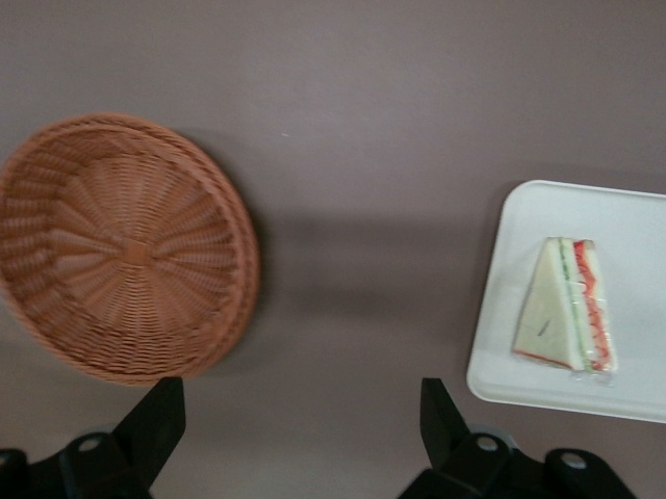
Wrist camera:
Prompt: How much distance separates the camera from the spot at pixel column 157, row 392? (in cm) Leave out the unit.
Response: 13

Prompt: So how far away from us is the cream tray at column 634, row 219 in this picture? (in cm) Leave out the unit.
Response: 43

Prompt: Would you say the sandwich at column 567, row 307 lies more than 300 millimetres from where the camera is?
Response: Yes.

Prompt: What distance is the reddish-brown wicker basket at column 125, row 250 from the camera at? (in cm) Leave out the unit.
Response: 46

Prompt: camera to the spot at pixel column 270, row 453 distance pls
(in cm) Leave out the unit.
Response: 53

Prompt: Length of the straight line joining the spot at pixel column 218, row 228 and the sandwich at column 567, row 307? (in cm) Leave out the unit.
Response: 37

